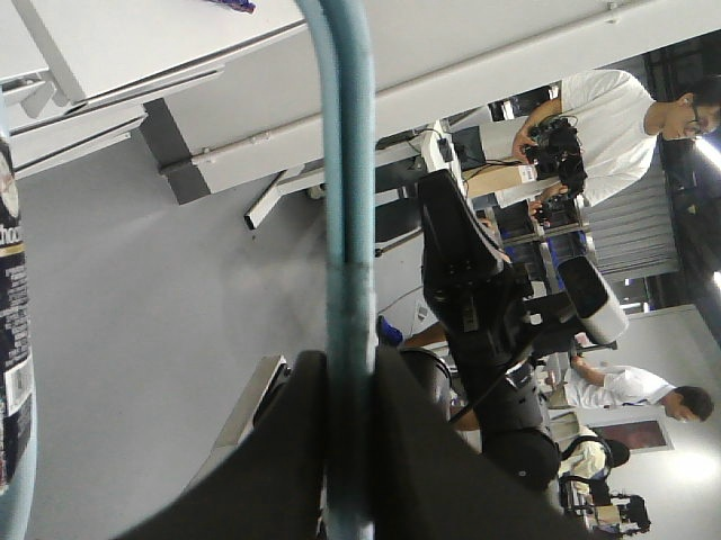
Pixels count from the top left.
The distance between the lens and pixel (x=263, y=441) is 8cm.
For pixel (x=56, y=384) versus pixel (x=144, y=520), the deeper object is pixel (x=56, y=384).
Pixel (x=89, y=430) appears at a camera distance of 123cm.
The depth of pixel (x=99, y=204) is 140cm.
The camera is separated from pixel (x=263, y=289) by 206cm.
The estimated depth of pixel (x=459, y=216) from the camera is 38cm.
Pixel (x=56, y=384) lies at a distance from pixel (x=144, y=520) of about 129cm.
The distance separating pixel (x=263, y=289) and pixel (x=459, y=216) is roughly 174cm.
